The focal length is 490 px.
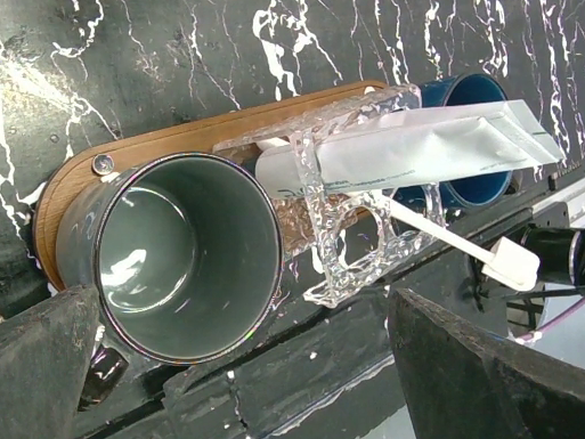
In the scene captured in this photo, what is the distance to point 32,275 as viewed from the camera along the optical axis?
0.875 feet

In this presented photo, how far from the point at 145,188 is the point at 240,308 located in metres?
0.086

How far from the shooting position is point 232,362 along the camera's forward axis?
358 millimetres

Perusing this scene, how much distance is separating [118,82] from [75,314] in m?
0.209

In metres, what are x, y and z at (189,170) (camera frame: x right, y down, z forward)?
(-0.047, -0.022, 0.223)

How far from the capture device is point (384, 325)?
0.454 m

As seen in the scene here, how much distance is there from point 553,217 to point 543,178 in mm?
50

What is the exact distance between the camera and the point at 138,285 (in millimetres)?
277

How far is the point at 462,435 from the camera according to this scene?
0.331 feet

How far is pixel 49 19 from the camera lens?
0.889 ft

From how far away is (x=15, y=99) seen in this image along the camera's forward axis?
0.853 ft

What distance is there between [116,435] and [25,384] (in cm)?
24.0

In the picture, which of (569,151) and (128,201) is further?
(569,151)

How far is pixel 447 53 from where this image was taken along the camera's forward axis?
49.5 cm

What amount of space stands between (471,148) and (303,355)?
0.245 meters

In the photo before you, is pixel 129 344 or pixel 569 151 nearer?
pixel 129 344

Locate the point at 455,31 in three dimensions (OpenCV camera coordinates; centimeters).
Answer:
(15.8, -18.3, 50.2)

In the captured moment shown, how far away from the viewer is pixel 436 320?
116mm

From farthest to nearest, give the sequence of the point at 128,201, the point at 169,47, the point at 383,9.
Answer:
1. the point at 383,9
2. the point at 169,47
3. the point at 128,201

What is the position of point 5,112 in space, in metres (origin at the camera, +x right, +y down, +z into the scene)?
(-0.157, -0.059, 0.257)

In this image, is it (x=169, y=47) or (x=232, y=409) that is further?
(x=232, y=409)

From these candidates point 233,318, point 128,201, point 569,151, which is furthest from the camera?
point 569,151

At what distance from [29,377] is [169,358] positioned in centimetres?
10.2
